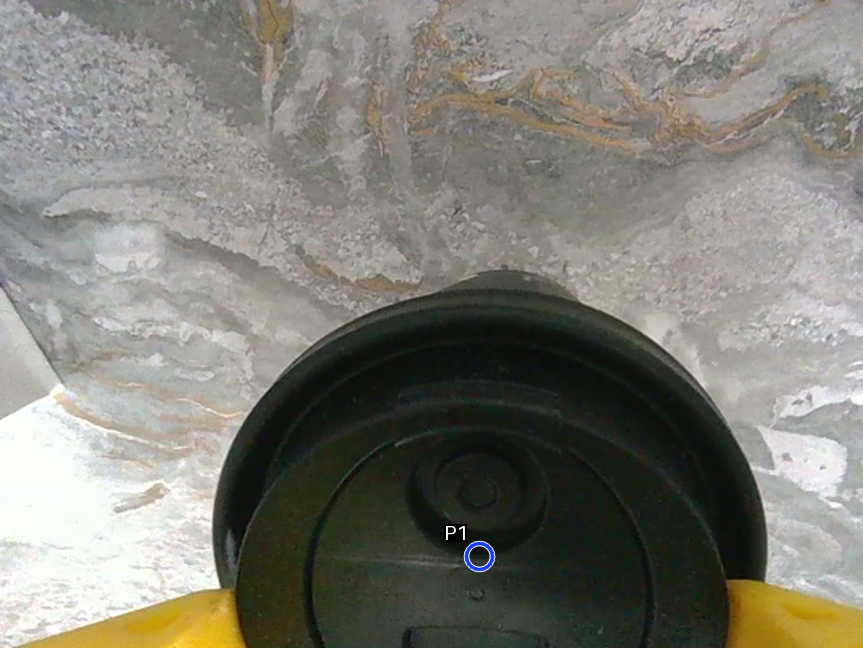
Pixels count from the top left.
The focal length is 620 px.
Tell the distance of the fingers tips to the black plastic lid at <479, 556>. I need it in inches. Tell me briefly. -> Right now, the black plastic lid at <479, 556> is 0.5 inches from the gripper tips.
